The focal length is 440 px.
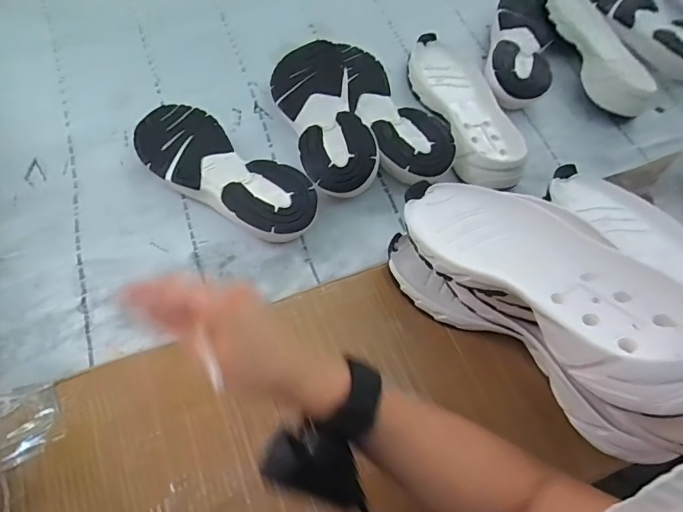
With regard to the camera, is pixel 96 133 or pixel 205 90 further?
pixel 205 90

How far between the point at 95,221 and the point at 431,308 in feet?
1.30

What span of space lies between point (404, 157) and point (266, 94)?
0.714 ft

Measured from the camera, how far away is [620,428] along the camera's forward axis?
1.176 feet

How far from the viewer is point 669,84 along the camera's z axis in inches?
26.19

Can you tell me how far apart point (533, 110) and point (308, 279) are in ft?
1.42

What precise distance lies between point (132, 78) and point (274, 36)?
0.22m

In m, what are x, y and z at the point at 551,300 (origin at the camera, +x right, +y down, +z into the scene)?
(0.152, 0.033, 0.336)

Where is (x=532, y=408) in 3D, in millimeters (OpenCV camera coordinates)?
(179, 145, 433)

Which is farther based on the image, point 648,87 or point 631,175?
point 648,87

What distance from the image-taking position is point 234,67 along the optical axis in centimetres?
62.7

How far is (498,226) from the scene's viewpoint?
15.70 inches

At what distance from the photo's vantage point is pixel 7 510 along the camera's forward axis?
1.091ft

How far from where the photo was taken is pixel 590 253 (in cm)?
34.6

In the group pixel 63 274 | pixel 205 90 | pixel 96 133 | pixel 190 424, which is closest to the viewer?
pixel 190 424

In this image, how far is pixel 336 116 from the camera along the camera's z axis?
536 millimetres

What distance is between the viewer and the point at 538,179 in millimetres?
625

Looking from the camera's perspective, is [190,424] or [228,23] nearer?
[190,424]

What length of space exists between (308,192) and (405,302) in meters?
0.16

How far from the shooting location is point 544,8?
736mm

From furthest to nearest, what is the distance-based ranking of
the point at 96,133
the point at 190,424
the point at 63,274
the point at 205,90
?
the point at 205,90, the point at 96,133, the point at 63,274, the point at 190,424

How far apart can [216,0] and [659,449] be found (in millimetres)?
773

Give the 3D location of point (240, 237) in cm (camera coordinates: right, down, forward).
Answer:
(-12.0, -2.1, 50.2)
